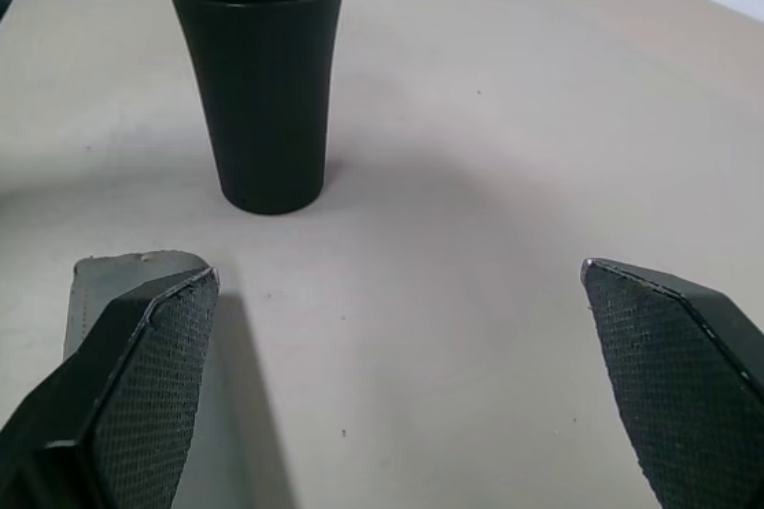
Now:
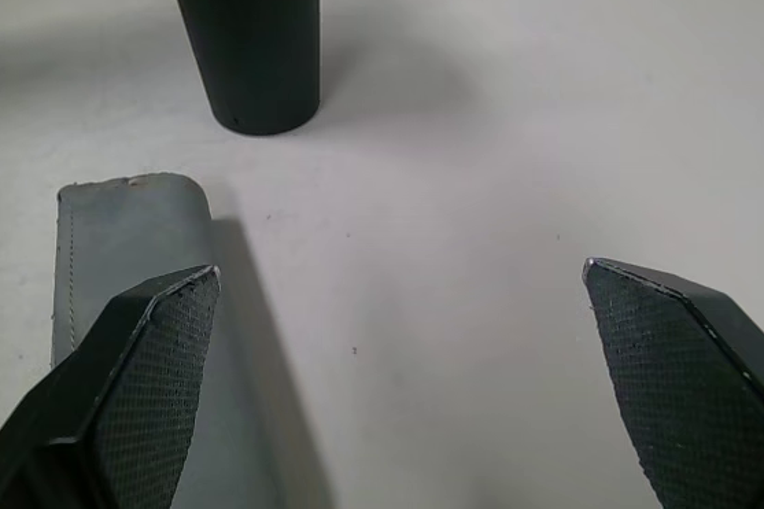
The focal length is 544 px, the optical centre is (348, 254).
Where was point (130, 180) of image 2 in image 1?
[143, 256]
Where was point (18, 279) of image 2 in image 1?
[26, 342]
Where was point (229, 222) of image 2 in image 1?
[231, 299]
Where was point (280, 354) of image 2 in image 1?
[274, 431]
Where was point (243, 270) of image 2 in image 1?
[243, 346]
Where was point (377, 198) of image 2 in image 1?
[373, 281]
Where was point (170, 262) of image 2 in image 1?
hidden
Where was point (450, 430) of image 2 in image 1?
out of view
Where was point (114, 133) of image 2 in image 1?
[128, 205]
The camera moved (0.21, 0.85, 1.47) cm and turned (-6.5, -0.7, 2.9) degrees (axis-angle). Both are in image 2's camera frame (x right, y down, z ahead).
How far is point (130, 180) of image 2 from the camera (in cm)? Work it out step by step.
Match in image 1: (143, 256)
Lens distortion: small
Corrected for the turn = (143, 256) rotated by (6.5, 0.7, -2.9) degrees = (148, 204)
Shift in y = 204 − 180 = 24 px
Pixels from centre = 204 − 254 = -50 px
Depth = (focal length × move down − pixels from centre × move ahead) ÷ shift = (544 × 0.85 − (-50) × 1.47) ÷ 24 = (462.4 − (-73.5)) ÷ 24 = 535.9 ÷ 24 = 22.3 cm
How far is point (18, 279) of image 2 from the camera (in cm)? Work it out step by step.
Match in image 1: (26, 342)
Lens distortion: small
Corrected for the turn = (26, 342) rotated by (6.5, 0.7, -2.9) degrees = (42, 295)
Shift in x = 42 − 18 = 24 px
Pixels from centre = 42 − 348 = -306 px
Depth = (focal length × move right − pixels from centre × move ahead) ÷ shift = (544 × 0.21 − (-306) × 1.47) ÷ 24 = (114.24 − (-449.82)) ÷ 24 = 564.06 ÷ 24 = 23.5 cm
